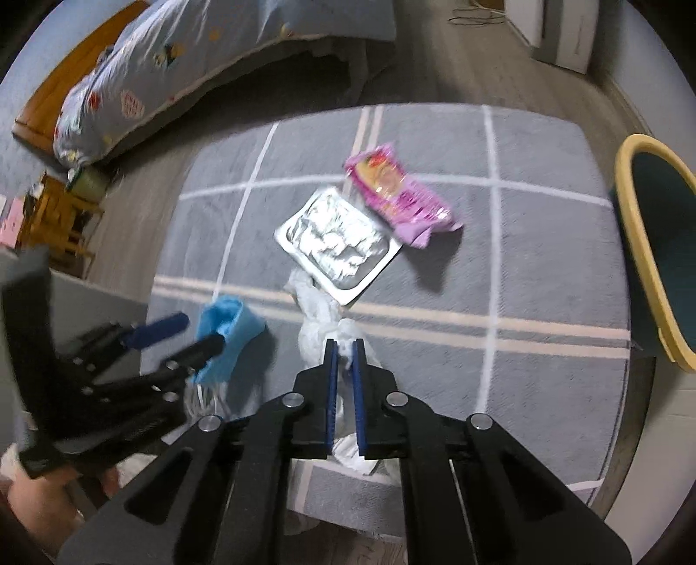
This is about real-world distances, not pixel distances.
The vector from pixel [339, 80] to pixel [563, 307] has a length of 79.8 centimetres.
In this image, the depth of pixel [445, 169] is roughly 20.6 centimetres.
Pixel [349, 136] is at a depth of 24.6 centimetres.
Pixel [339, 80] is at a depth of 61.9 centimetres.
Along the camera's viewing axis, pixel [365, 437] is 6.7 centimetres out.
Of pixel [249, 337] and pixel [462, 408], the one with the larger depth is pixel [249, 337].
